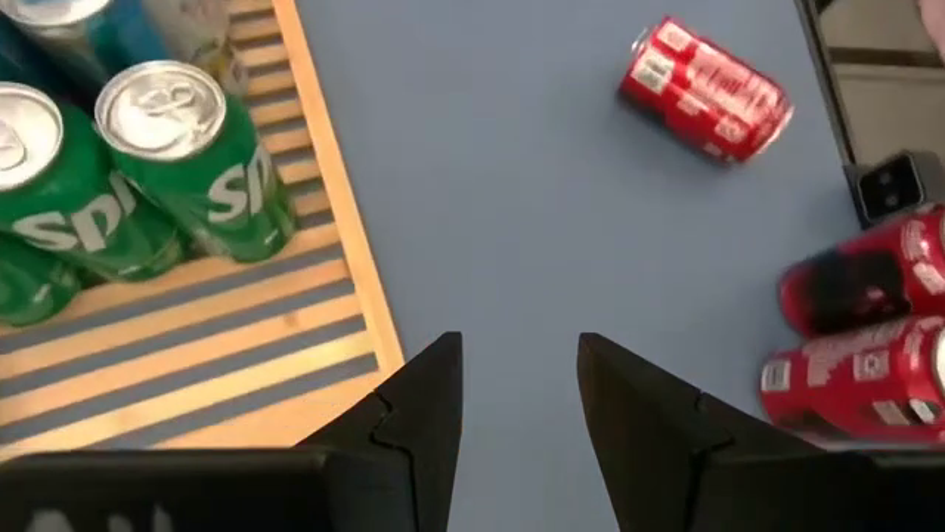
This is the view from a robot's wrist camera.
As seen in the photo, from the red cola can at pixel (871,281) the gripper is off to the left.
Moving the green can at pixel (174,126) over to the red Coca-Cola can at pixel (851,389) requires a horizontal shift in the frame to the right.
In this shot, the vertical image direction of the red cola can at pixel (871,281) with respect to the green can at pixel (174,126) is down.
Looking at the image, the red Coca-Cola can at pixel (851,389) is positioned relative to the green can at pixel (174,126) in this vertical direction: down.
